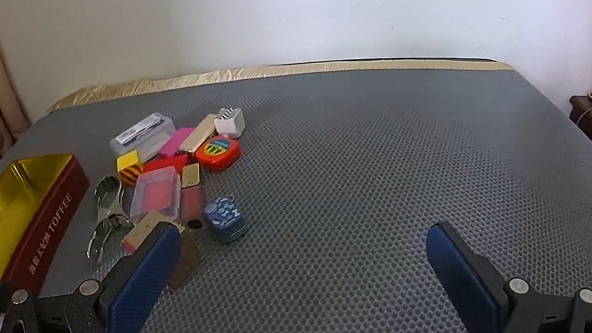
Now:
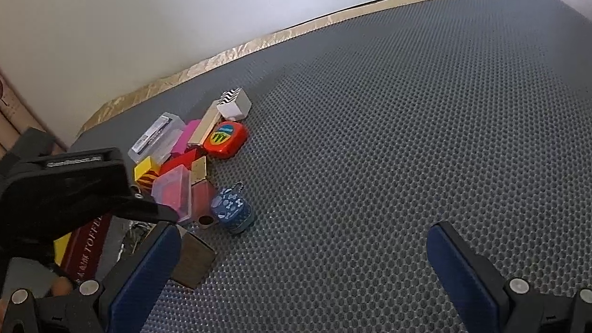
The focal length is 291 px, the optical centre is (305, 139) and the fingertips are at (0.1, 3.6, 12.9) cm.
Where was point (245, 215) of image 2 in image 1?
[240, 225]
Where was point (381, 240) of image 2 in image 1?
[366, 270]
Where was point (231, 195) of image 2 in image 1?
[228, 205]
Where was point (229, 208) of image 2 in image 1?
[225, 216]
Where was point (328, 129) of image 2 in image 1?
[322, 163]
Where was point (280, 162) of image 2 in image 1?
[273, 184]
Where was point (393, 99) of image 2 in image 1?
[383, 148]
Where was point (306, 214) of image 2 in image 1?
[298, 234]
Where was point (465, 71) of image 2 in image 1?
[450, 136]
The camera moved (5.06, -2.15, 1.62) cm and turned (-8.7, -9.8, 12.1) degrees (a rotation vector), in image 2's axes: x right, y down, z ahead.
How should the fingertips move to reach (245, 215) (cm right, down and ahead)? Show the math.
Same point in image 1: (240, 225)
Lens distortion: small
With the camera's turn undone = (240, 225) rotated by (8.7, 9.8, -12.1) degrees = (306, 184)
Shift in x = 306 - 245 = 61 px
Pixels from centre = 306 - 305 = 1 px
Depth = (focal length * move right - pixels from centre * move ahead) / shift = (291 * 5.06 - 1 * 1.62) / 61 = (1472.46 - 1.62) / 61 = 1470.84 / 61 = 24.1 cm
Right of the camera: about -5.1 cm
Down from the camera: about 6.5 cm
Offset = (right, down, depth) - fingertips = (-5.1, 6.5, 24.1) - (0.1, 3.6, 12.9) = (-5.2, 2.9, 11.2) cm
Between the fingers? no
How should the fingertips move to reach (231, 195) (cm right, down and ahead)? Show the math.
Same point in image 1: (228, 205)
Lens distortion: small
With the camera's turn undone = (228, 205) rotated by (8.7, 9.8, -12.1) degrees = (290, 168)
Shift in x = 290 - 231 = 59 px
Pixels from centre = 290 - 305 = -15 px
Depth = (focal length * move right - pixels from centre * move ahead) / shift = (291 * 5.06 - (-15) * 1.62) / 59 = (1472.46 - (-24.3)) / 59 = 1496.76 / 59 = 25.4 cm
Right of the camera: about -6.6 cm
Down from the camera: about 5.1 cm
Offset = (right, down, depth) - fingertips = (-6.6, 5.1, 25.4) - (0.1, 3.6, 12.9) = (-6.7, 1.5, 12.5) cm
Between the fingers? no
